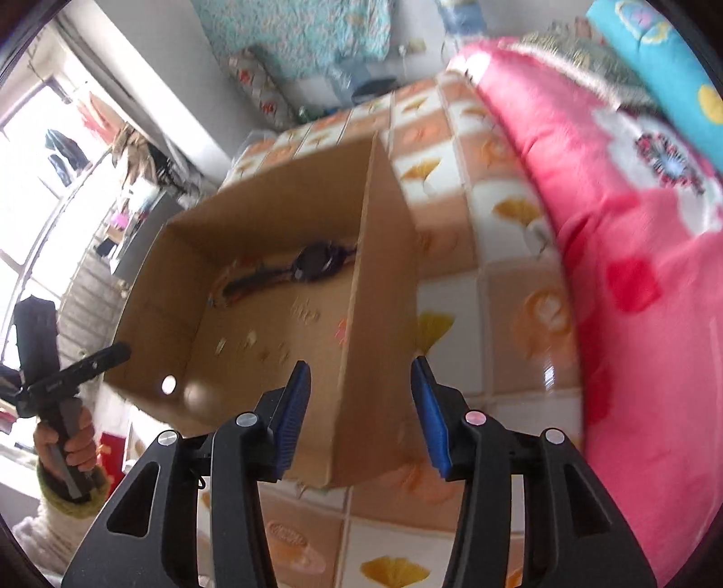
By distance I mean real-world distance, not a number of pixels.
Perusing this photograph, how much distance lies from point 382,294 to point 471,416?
8.7 cm

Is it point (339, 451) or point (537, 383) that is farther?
point (537, 383)

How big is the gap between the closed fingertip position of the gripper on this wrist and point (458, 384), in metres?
0.092

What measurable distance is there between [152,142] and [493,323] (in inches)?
81.98

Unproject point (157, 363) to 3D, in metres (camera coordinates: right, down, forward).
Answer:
(-0.247, 0.080, 0.271)

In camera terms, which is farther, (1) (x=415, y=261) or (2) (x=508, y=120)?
(2) (x=508, y=120)

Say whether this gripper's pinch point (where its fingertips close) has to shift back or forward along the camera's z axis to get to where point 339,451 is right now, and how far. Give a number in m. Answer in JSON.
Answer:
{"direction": "back", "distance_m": 0.032}

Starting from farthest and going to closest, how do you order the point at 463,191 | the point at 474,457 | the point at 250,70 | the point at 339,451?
the point at 250,70 → the point at 463,191 → the point at 339,451 → the point at 474,457

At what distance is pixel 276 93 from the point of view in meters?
1.419

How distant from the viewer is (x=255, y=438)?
7.2 cm

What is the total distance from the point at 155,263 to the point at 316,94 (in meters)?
1.879

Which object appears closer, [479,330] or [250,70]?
[479,330]

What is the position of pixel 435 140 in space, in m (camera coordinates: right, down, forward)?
(0.102, -0.209, 0.314)

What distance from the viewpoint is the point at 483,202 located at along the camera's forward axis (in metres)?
0.234

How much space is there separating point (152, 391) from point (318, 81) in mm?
1988

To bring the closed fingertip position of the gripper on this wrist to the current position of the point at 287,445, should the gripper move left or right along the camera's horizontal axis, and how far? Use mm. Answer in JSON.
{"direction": "left", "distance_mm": 24}

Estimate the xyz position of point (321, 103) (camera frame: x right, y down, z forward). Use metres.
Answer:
(-0.265, -1.388, 1.613)

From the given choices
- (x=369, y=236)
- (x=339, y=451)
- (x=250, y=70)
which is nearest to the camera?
(x=339, y=451)

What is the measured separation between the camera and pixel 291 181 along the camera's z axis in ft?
0.762

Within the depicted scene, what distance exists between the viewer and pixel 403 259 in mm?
198

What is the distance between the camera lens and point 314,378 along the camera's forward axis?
23.4 cm

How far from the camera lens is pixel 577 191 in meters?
0.176

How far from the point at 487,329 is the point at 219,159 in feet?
6.072

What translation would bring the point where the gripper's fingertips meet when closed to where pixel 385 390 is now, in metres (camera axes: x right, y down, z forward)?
(0.013, 0.012, 0.014)

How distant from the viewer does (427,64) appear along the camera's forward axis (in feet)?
4.155

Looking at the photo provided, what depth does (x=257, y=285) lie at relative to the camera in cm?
31.1

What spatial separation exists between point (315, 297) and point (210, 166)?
5.823ft
